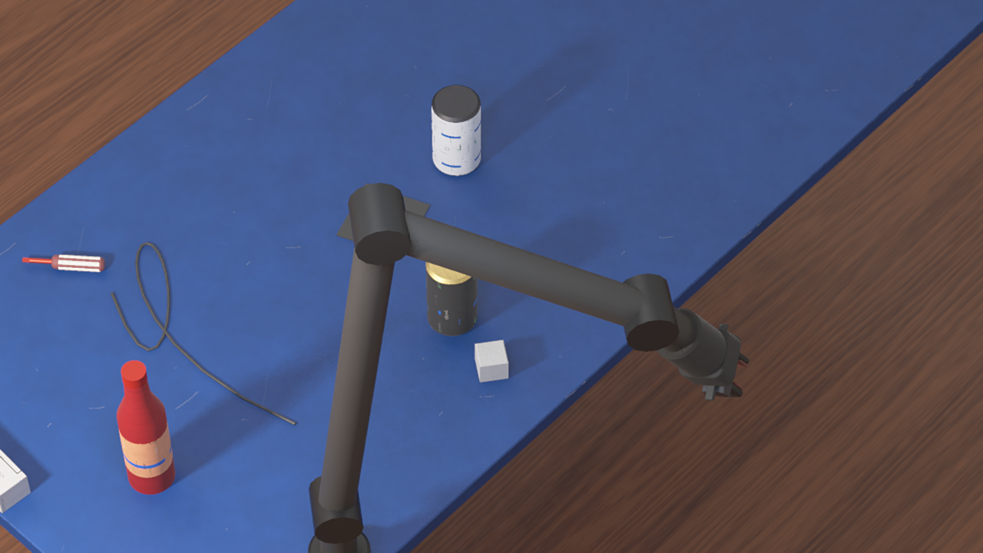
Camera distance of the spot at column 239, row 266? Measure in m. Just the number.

3.76

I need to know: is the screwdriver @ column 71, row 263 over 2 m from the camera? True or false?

true

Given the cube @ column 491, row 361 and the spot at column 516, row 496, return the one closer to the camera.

cube @ column 491, row 361

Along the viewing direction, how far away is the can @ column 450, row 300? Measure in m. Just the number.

3.62

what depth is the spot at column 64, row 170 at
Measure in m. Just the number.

4.73

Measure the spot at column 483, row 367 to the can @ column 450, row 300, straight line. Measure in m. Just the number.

0.10

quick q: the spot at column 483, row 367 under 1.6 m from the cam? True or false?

false

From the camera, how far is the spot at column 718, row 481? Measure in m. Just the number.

4.36

